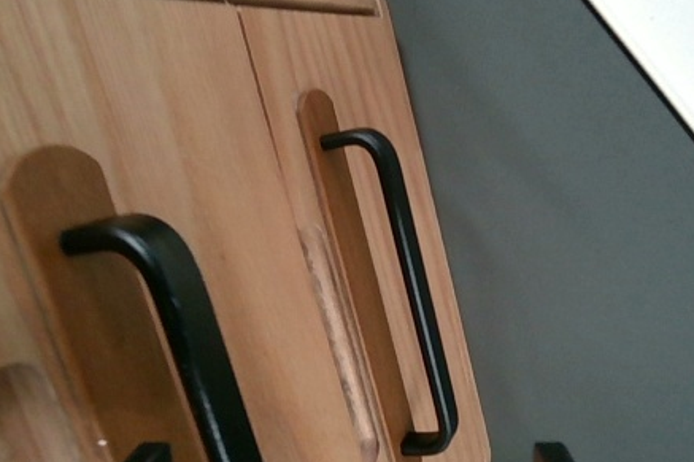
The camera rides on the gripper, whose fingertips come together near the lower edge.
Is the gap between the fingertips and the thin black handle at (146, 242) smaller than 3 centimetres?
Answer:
No
